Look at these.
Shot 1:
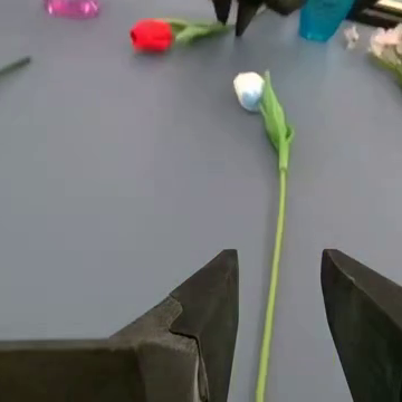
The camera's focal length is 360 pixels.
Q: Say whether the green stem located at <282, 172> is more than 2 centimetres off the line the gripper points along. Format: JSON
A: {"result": true}
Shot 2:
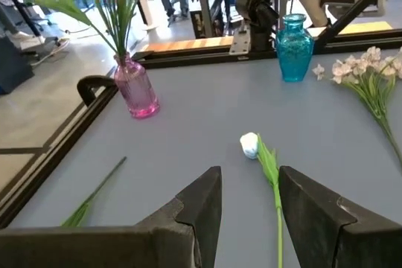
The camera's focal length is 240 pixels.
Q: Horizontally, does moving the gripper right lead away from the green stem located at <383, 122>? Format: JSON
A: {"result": false}
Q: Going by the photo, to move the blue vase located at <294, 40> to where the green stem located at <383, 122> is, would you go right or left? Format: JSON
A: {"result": "right"}
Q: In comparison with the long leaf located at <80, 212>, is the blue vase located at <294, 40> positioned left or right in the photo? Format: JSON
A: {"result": "right"}
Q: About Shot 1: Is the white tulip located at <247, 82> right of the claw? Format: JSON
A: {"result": false}
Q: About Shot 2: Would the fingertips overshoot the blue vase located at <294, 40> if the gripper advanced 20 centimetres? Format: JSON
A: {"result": false}
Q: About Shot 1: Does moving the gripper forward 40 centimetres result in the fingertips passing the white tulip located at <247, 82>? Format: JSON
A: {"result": true}
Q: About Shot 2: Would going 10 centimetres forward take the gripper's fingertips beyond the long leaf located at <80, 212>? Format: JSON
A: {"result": false}
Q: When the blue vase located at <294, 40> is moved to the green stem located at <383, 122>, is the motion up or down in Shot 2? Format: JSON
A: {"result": "down"}
